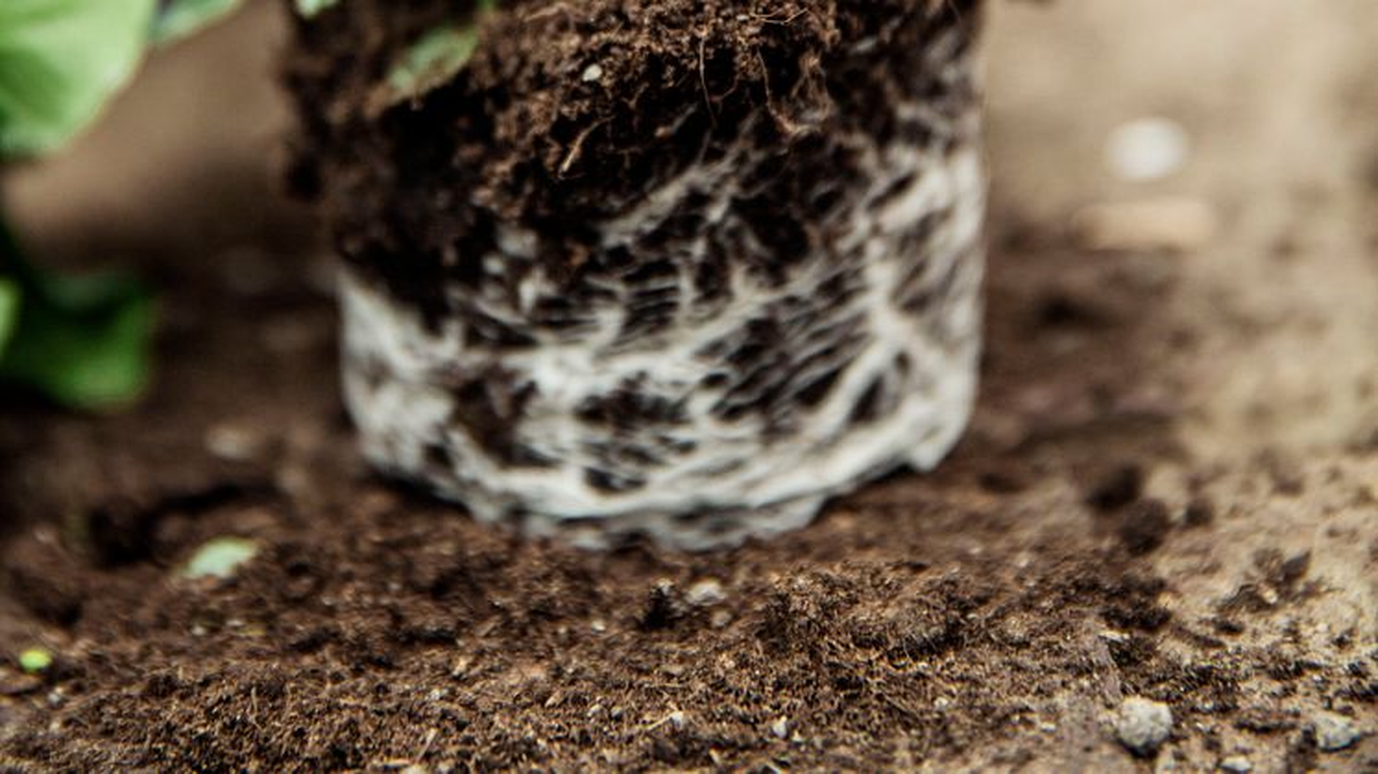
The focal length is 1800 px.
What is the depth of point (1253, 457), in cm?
26.1
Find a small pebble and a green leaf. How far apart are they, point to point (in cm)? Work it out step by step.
Small pebble: at (1148, 150), depth ~ 33.8 cm
Green leaf: at (433, 61), depth ~ 23.4 cm
Offset in the image plane ~ 11.9 cm
Depth offset = 33.8 - 23.4 = 10.4 cm
Straight-line distance = sqrt(offset in the image plane**2 + depth offset**2) = sqrt(11.9**2 + 10.4**2) = 15.8 cm
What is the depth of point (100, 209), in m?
0.34
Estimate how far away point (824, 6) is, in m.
0.22
